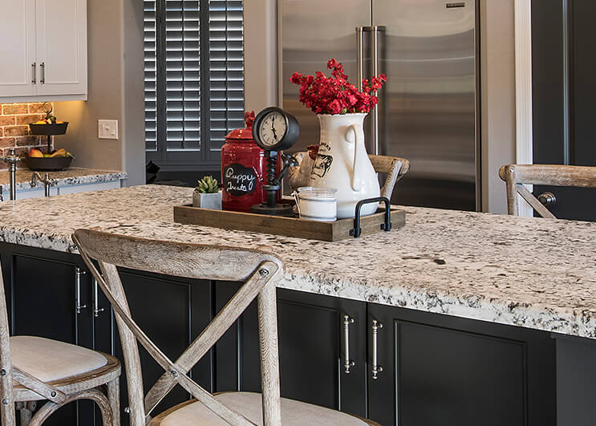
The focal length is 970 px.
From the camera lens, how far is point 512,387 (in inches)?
76.4

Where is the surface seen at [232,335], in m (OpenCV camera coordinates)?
(-0.16, 0.29, 2.32)

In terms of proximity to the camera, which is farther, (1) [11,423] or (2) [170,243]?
(1) [11,423]

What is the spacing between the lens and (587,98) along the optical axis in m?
4.09

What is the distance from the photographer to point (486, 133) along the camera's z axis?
438cm

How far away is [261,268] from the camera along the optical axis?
1570 mm

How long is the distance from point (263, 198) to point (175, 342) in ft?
1.59

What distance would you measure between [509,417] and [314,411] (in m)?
0.38

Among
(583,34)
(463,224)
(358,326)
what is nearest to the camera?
(358,326)

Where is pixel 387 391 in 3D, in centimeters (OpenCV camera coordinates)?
(19, 38, 211)

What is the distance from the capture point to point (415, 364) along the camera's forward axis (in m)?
2.07

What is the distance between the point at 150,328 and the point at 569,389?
3.84 ft

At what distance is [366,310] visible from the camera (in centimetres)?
212

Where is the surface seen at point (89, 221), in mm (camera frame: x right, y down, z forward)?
(-574, 25, 2631)

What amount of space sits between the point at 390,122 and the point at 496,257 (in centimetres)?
258

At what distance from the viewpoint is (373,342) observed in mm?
2107

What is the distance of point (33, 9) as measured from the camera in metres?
5.50

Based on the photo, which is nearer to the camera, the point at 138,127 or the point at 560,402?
the point at 560,402

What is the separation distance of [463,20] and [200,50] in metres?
2.13

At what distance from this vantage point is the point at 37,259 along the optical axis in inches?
109

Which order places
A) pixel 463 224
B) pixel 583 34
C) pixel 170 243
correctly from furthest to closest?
1. pixel 583 34
2. pixel 463 224
3. pixel 170 243

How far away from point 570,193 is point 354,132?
6.42ft
